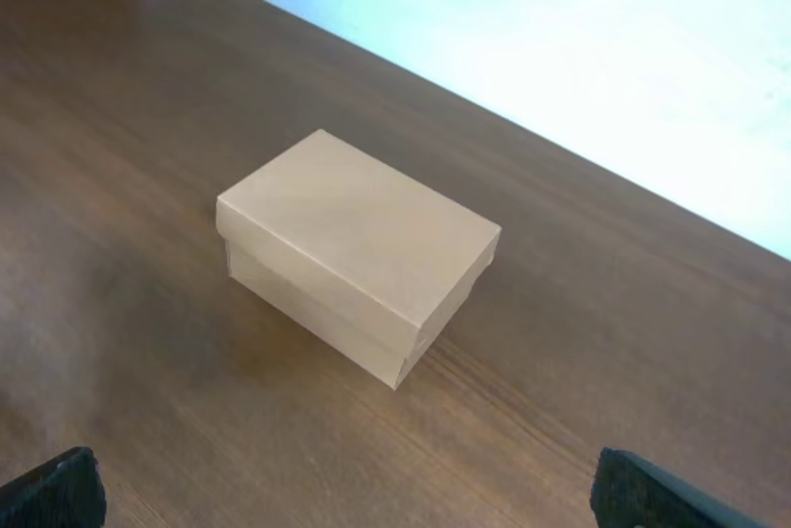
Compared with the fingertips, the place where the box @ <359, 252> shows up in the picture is higher.
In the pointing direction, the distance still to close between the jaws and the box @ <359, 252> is 11.9 inches.
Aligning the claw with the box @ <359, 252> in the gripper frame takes 0.1 inches right and 2.8 inches down.
